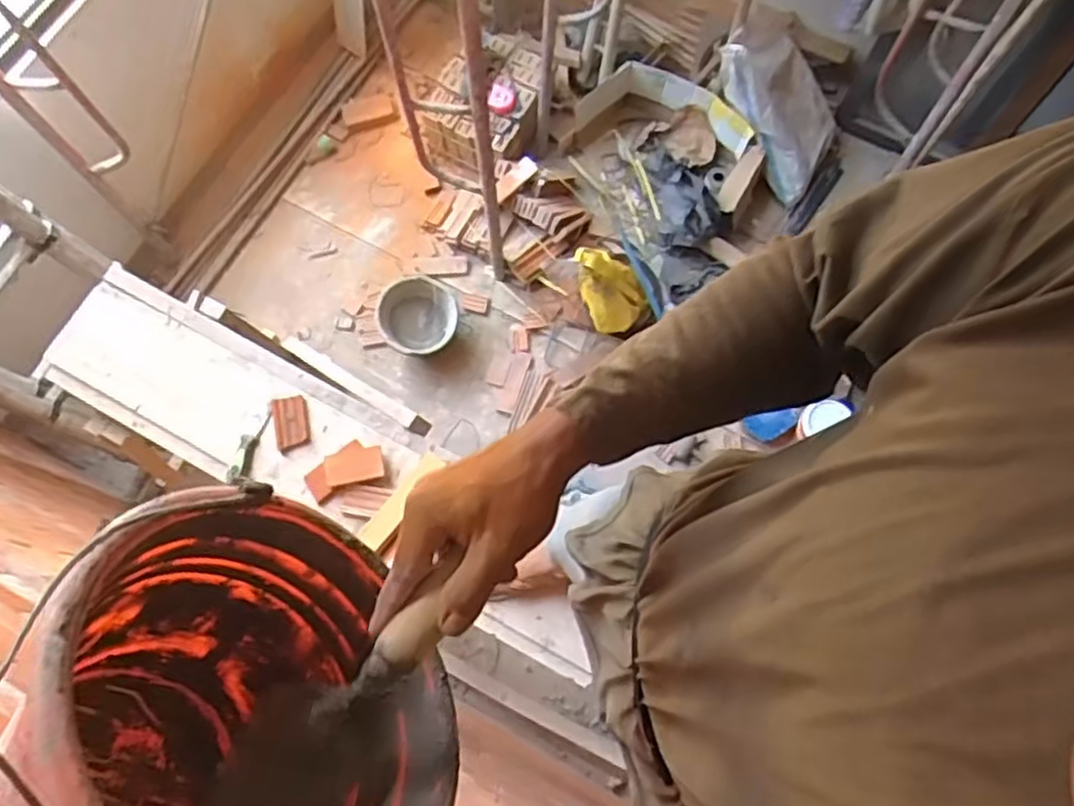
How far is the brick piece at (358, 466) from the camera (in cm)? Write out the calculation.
Opposite edges: (322, 464), (384, 464)
Actual span ~ 12.3 cm
Span in the image = 384 - 322 = 62 px
Focal length ~ 730 px
Depth = focal length * actual span / span in the image = 730 * 12.3 / 62 = 144.8 cm
